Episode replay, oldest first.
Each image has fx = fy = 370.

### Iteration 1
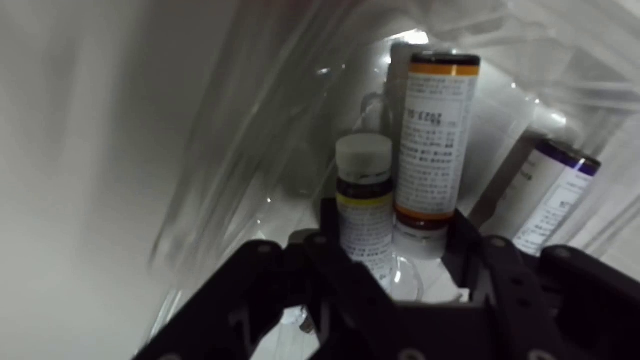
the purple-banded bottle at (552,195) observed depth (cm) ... 15.2
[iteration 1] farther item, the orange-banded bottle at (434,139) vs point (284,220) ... point (284,220)

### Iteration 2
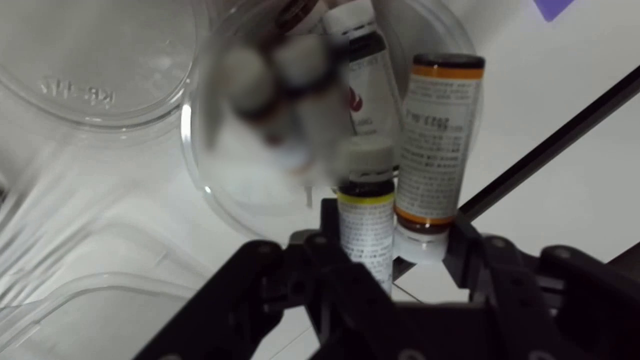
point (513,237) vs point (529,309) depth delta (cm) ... 21.1

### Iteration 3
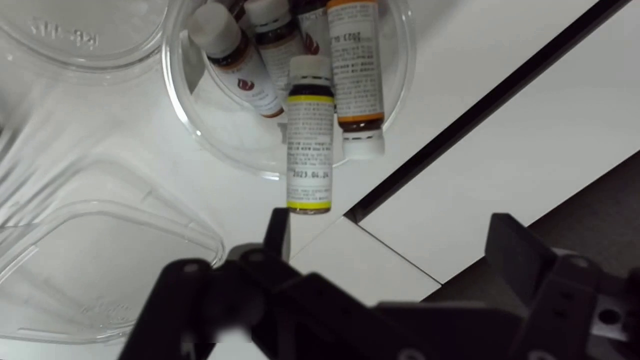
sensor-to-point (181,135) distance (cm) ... 25.6
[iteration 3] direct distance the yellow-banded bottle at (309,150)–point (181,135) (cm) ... 11.6
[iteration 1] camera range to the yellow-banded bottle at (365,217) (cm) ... 14.8
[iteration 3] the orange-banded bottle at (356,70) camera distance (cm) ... 18.0
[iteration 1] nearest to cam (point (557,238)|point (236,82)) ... point (236,82)
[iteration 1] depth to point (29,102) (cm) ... 15.6
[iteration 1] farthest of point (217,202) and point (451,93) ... point (217,202)
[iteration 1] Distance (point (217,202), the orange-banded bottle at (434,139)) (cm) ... 10.4
